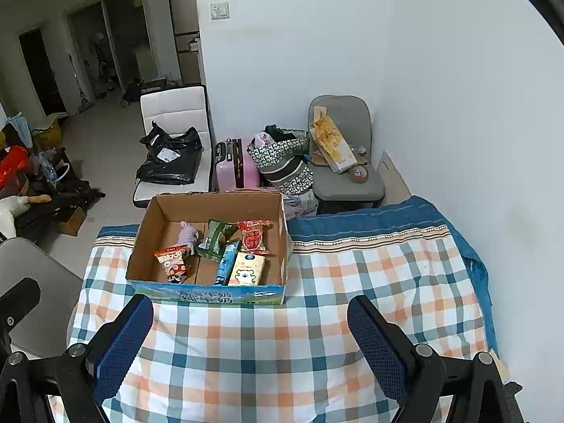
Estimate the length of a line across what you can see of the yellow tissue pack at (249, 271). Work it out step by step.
Actual size ~ 6.4 cm
Edges: (233, 267), (261, 275)
Size in the image = sqrt((261 - 233)**2 + (275 - 267)**2) = 29 px
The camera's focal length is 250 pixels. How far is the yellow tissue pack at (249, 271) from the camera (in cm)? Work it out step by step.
Depth = focal length * actual size / size in the image = 250 * 6.4 / 29 = 55.2 cm
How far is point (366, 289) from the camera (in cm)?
52.7
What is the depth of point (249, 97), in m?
1.228
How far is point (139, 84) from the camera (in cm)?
318.4
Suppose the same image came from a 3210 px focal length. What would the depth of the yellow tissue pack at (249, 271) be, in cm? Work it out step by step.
Depth = focal length * actual size / size in the image = 3210 * 6.4 / 29 = 708.4 cm
